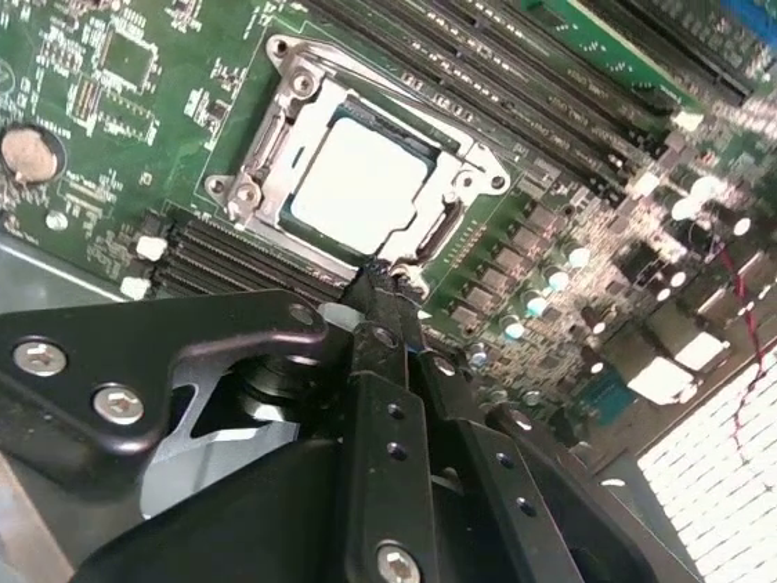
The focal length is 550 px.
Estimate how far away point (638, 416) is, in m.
0.25
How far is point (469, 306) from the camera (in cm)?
23.8
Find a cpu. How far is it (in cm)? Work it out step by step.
Pixel: (356, 180)
Edges: (335, 239), (389, 139)
Size in the image = √((389 - 335)² + (239 - 139)²) = 114 px
Real size ≈ 4.3 cm
Distance from the camera = focal length · real size / size in the image = 550 · 4.3 / 114 = 20.7 cm
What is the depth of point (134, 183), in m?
0.21
